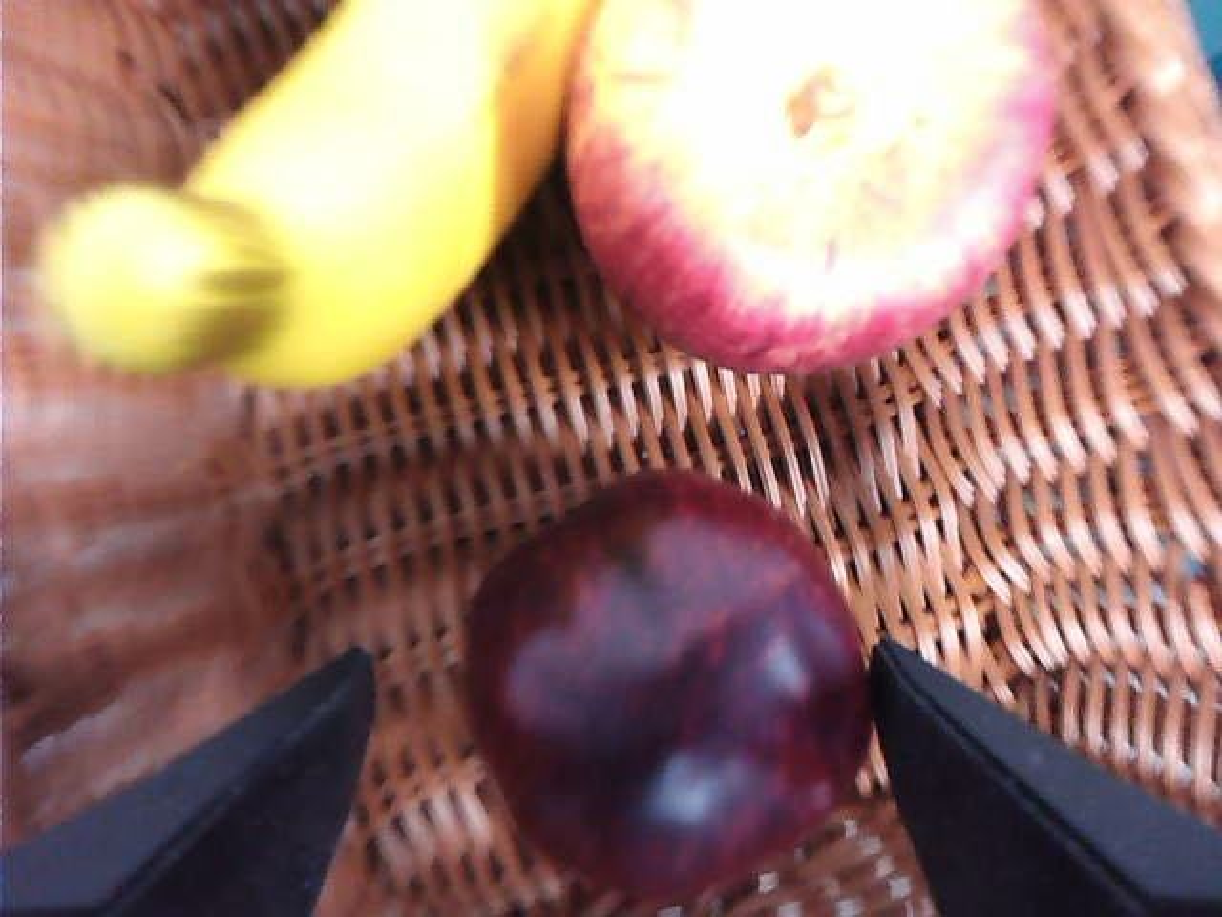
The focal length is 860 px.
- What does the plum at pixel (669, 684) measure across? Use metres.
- 0.053 m
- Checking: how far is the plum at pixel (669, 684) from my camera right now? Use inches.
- 4.2 in
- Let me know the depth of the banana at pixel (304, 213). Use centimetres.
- 10.0 cm
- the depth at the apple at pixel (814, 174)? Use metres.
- 0.114 m
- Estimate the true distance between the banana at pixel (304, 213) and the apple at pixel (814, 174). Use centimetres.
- 6.4 cm
